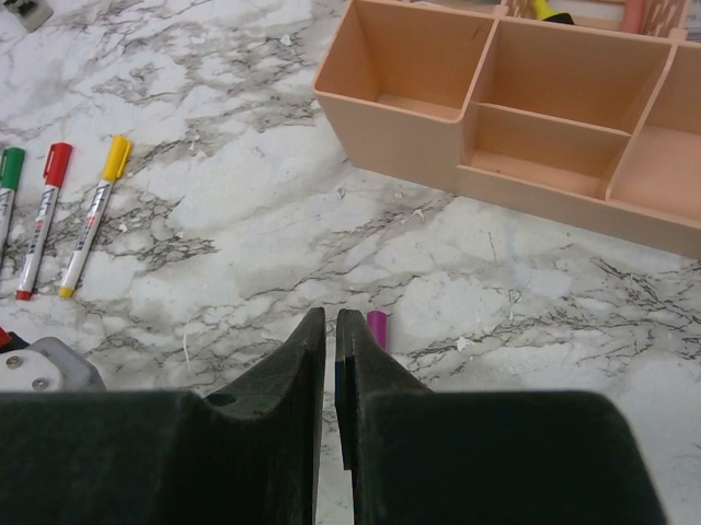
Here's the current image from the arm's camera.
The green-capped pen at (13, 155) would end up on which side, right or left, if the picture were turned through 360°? left
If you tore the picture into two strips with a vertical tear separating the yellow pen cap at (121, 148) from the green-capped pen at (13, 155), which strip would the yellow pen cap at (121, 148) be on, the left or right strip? right
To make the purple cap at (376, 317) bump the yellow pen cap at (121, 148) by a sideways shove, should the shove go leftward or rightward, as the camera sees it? leftward
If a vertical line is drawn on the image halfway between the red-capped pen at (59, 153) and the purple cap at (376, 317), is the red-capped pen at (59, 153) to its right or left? left
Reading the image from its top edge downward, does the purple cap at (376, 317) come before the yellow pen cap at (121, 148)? no
